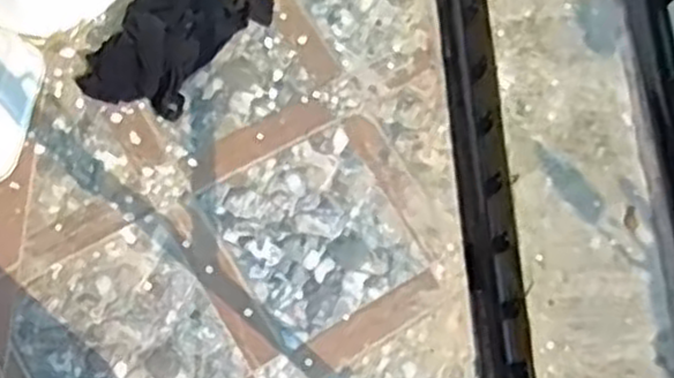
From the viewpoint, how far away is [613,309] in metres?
1.586

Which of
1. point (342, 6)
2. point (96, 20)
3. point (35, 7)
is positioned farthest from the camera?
point (342, 6)

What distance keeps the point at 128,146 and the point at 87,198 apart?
0.391 ft

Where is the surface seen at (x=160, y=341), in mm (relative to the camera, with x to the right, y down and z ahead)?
(-291, 254, 1299)

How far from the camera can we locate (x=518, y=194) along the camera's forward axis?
5.302 ft

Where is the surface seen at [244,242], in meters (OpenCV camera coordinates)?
(-0.163, 0.094, 1.392)

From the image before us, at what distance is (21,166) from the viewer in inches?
51.00

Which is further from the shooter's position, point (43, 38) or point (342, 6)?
point (342, 6)

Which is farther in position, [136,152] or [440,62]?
[440,62]

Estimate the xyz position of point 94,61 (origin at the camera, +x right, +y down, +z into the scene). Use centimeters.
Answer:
(-42.7, -22.6, 137.8)

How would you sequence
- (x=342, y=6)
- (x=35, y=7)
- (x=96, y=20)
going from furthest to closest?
(x=342, y=6)
(x=96, y=20)
(x=35, y=7)

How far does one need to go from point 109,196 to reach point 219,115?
252 millimetres

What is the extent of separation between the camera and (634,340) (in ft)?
5.167

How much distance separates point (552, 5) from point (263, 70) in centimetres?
63.7

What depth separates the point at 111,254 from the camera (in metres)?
1.309

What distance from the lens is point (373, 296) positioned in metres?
1.447

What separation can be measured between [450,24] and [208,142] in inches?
22.22

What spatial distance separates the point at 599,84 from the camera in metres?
1.702

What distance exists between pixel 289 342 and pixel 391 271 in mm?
236

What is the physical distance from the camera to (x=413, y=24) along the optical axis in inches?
64.91

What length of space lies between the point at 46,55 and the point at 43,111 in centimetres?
9.7

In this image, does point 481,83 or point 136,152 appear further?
point 481,83

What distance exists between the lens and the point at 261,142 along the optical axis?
1455mm
